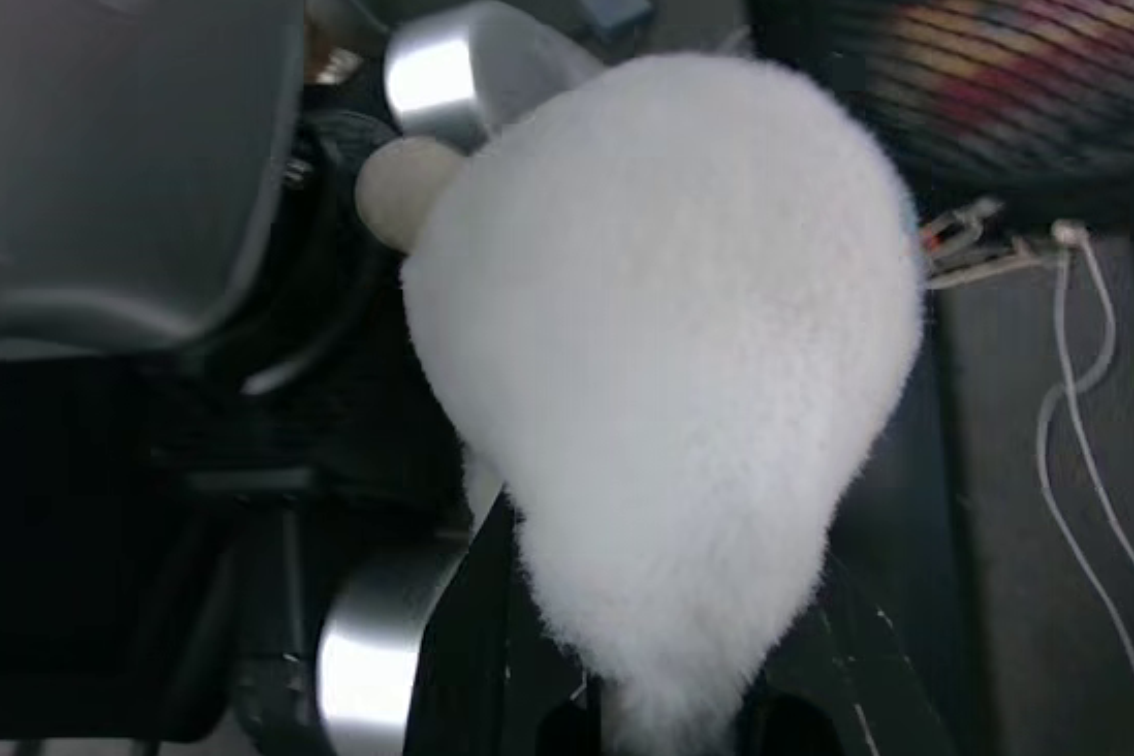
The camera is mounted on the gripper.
**Question:** Please work out how wide the white fluffy wad is.
**Answer:** The white fluffy wad is approximately 39 mm in width.

